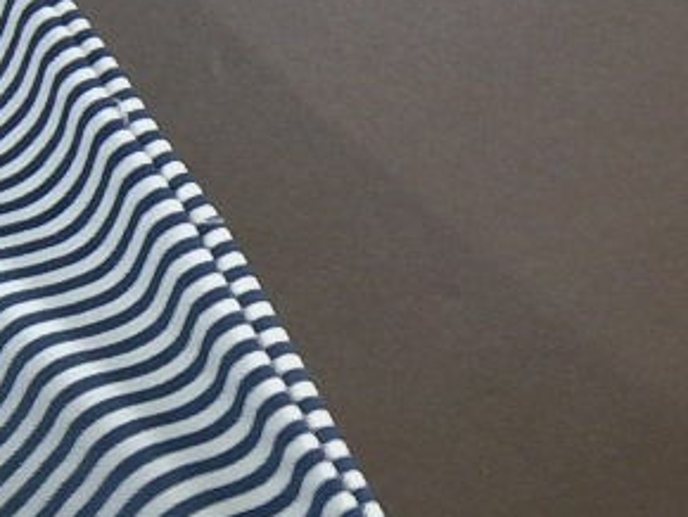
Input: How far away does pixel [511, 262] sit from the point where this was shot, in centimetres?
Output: 23.3
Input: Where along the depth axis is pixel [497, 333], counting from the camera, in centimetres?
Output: 23.0
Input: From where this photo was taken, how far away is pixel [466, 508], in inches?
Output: 8.8
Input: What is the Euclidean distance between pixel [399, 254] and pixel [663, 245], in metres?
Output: 0.056
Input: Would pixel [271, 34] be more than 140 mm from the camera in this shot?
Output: Yes
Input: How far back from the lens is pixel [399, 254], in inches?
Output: 9.4
